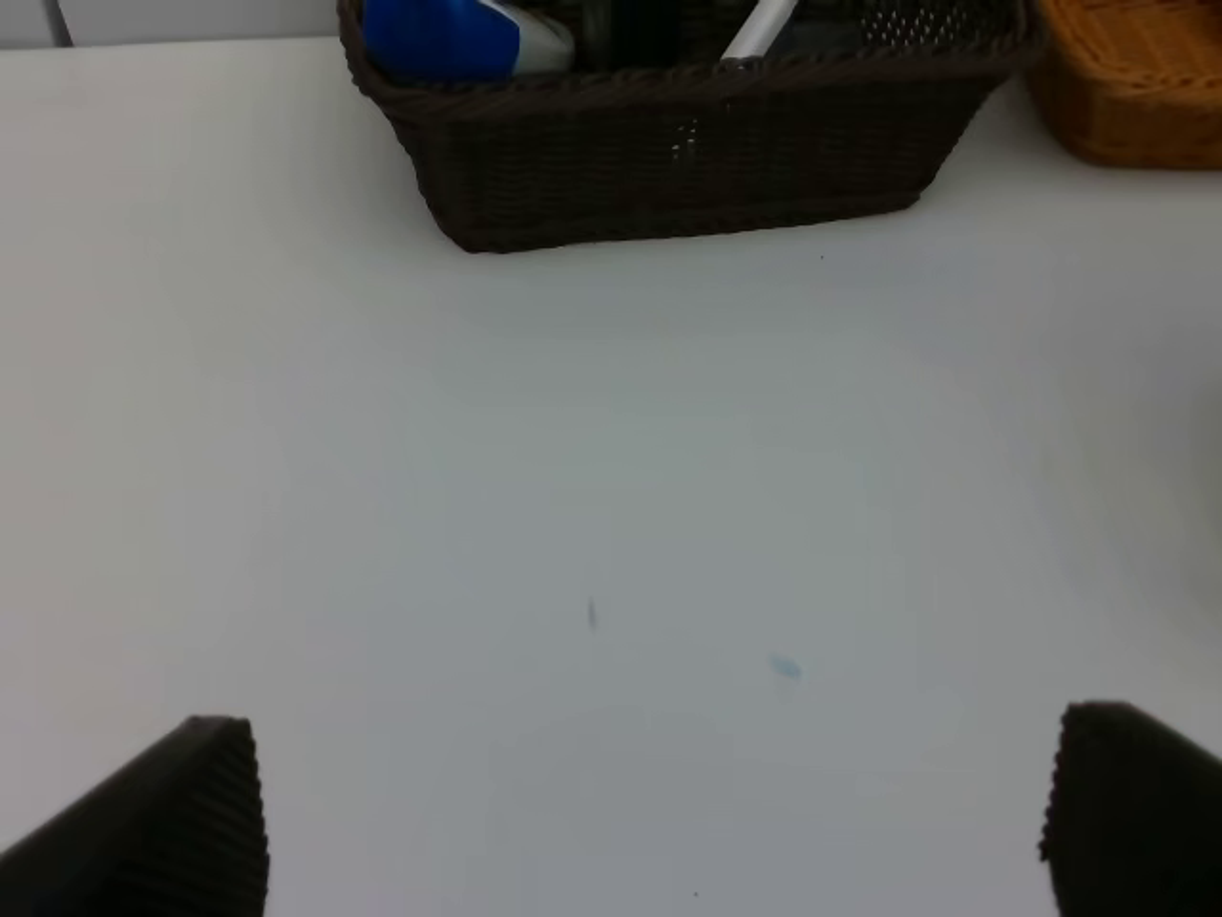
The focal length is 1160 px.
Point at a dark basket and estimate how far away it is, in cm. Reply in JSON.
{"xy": [688, 153], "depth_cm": 50.1}
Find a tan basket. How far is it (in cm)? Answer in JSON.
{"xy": [1138, 85], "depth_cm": 54.6}
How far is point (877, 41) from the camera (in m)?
0.605
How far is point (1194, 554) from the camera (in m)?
0.452
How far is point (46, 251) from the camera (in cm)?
51.9
